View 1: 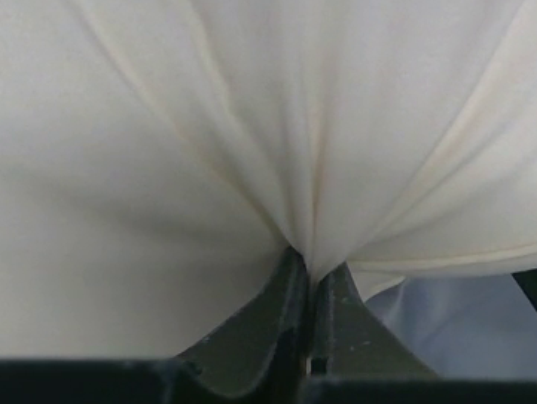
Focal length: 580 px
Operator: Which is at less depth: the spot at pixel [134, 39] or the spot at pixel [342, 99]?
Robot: spot at pixel [342, 99]
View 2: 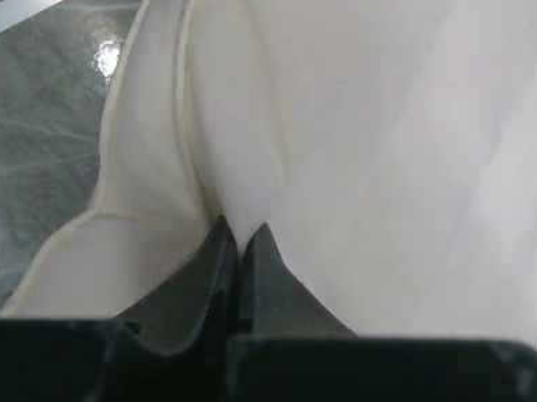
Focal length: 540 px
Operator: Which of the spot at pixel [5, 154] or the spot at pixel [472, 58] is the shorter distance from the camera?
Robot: spot at pixel [472, 58]
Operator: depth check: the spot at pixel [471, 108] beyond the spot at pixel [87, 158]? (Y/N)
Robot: N
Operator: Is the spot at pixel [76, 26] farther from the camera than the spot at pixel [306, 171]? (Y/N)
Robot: Y
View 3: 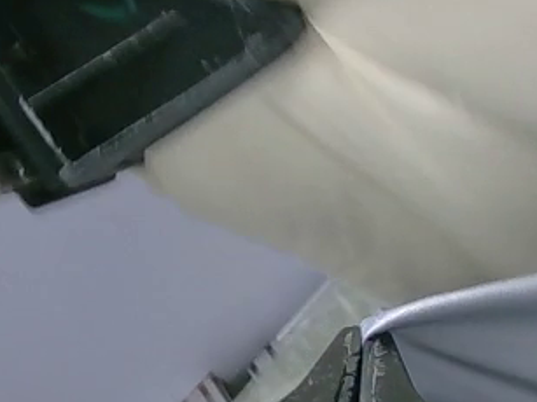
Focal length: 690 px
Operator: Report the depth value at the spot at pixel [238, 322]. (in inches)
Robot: 32.8
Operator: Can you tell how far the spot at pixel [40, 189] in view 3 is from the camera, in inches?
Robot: 9.0
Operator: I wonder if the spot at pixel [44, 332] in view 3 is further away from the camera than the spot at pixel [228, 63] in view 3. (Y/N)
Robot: Y
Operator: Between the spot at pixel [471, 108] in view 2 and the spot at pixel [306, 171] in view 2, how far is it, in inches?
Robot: 3.1
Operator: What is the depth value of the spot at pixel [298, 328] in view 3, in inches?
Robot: 33.0
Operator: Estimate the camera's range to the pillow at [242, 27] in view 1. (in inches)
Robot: 6.7
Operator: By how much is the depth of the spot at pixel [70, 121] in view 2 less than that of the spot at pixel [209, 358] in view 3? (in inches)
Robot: 22.2
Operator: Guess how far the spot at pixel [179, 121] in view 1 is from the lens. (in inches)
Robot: 7.1
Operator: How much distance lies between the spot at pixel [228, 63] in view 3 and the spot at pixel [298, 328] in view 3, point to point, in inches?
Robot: 25.9
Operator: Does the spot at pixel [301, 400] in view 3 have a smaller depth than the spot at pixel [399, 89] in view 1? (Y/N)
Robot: Y
